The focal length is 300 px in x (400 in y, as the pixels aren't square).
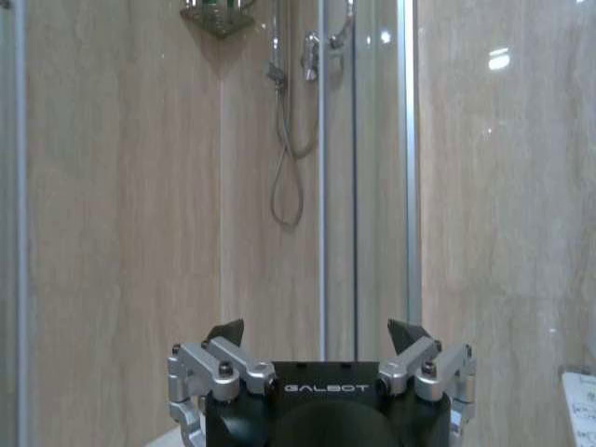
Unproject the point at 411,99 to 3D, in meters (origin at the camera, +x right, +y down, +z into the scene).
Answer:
(0.313, -0.280, 0.887)

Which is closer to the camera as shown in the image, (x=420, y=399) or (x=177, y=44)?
(x=420, y=399)

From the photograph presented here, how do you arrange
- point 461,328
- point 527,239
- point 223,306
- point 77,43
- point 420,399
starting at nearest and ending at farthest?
point 420,399
point 527,239
point 461,328
point 77,43
point 223,306

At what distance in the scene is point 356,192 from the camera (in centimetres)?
57.7

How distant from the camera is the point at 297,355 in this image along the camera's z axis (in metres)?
1.149

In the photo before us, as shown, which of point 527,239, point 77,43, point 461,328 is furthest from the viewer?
point 77,43

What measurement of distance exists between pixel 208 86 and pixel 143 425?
1062 millimetres

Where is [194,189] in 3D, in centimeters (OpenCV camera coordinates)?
(-46.6, -12.4, 130.3)

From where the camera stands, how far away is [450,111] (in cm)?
86.1

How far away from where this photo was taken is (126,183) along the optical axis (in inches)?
42.47

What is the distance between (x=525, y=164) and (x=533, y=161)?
1.5 cm

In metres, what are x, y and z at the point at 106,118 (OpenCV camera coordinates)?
(-0.665, -0.277, 1.026)

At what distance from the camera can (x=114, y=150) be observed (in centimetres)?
104.5

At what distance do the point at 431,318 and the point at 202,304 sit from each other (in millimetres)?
924

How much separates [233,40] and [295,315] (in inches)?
37.55

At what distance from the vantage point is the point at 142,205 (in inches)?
44.29

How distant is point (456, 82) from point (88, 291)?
3.992 feet

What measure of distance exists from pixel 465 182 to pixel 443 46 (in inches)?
11.79

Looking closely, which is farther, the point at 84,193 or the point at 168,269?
the point at 168,269

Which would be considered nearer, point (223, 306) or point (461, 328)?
point (461, 328)

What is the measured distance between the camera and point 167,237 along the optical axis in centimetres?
120.3

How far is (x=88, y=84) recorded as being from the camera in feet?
3.232

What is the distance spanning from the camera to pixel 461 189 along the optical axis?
84.5 centimetres
